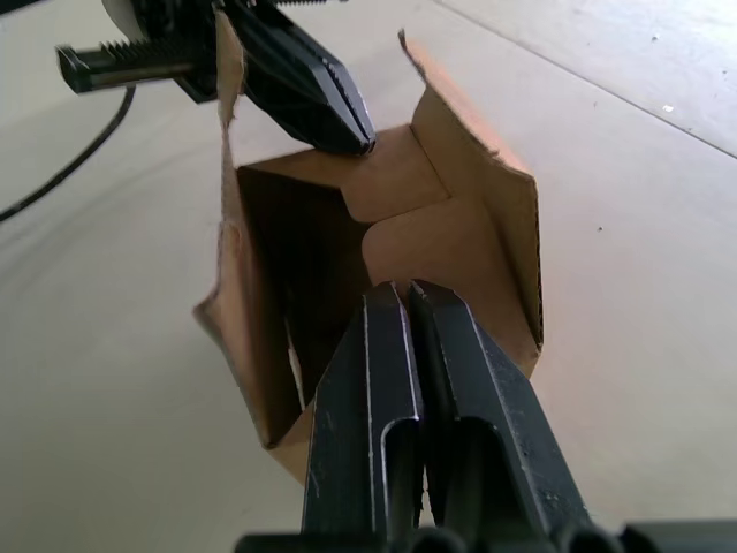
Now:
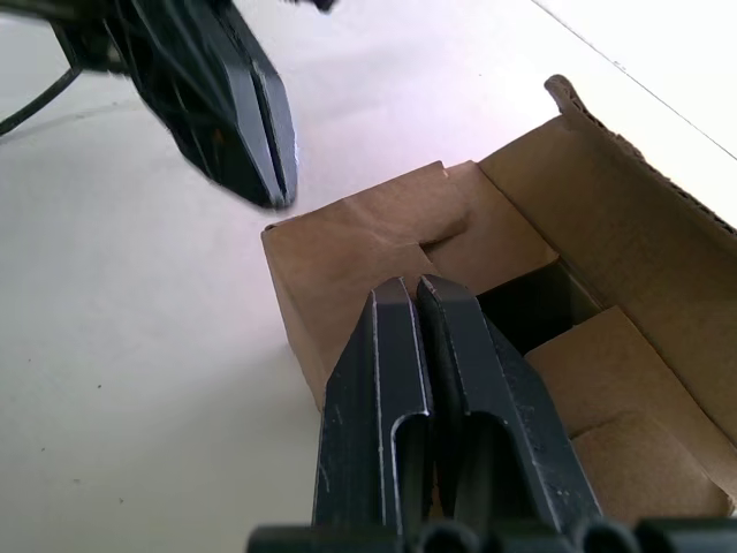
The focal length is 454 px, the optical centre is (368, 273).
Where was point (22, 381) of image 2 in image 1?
[38, 398]
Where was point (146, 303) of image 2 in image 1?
[130, 321]
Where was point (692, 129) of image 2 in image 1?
[600, 85]
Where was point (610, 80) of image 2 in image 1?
[522, 57]
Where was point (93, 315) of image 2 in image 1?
[89, 338]
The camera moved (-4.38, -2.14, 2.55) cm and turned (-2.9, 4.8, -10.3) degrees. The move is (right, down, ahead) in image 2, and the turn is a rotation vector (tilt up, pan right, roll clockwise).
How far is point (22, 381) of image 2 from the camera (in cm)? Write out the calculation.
Match in image 1: (38, 398)
Lens distortion: small
Without the rotation = (38, 398) rotated by (2.9, -4.8, 10.3) degrees = (-37, 314)
Parallax in y = 314 − 381 = -67 px
Pixels from centre = 314 − 273 = 41 px
Depth = (focal length × move down − pixels from centre × move ahead) / parallax = (454 × (-2.14) − 41 × 2.55) / (-67) = (-971.56 − 104.55) / (-67) = -1076.11 / (-67) = 16.1 cm
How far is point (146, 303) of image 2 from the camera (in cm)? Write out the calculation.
Match in image 1: (130, 321)
Lens distortion: small
Without the rotation = (130, 321) rotated by (2.9, -4.8, 10.3) degrees = (77, 251)
Parallax in x = 77 − 146 = -69 px
Pixels from centre = 77 − 368 = -291 px
Depth = (focal length × move right − pixels from centre × move ahead) / parallax = (454 × (-4.38) − (-291) × 2.55) / (-69) = (-1988.52 − (-742.05)) / (-69) = -1246.47 / (-69) = 18.1 cm
